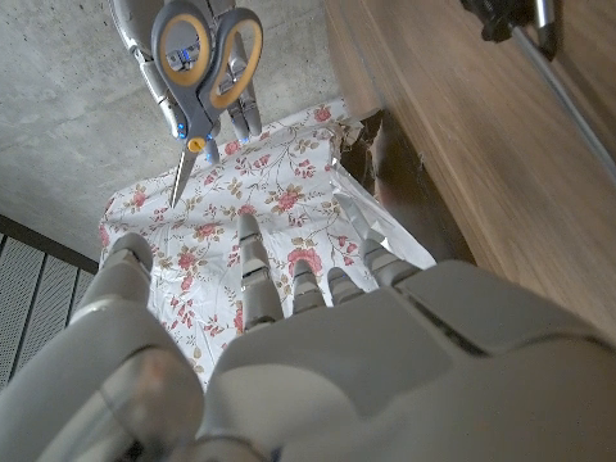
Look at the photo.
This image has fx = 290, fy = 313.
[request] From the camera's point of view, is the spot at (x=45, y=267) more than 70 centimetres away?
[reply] Yes.
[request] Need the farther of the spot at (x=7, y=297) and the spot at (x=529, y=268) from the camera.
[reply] The spot at (x=7, y=297).
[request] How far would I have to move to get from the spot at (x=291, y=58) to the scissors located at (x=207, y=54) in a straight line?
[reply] 78 centimetres.
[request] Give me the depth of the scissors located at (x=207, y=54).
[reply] 21 centimetres.
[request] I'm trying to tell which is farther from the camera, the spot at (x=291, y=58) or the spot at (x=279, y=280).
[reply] The spot at (x=291, y=58).
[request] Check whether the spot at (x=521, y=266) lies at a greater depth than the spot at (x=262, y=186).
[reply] No.
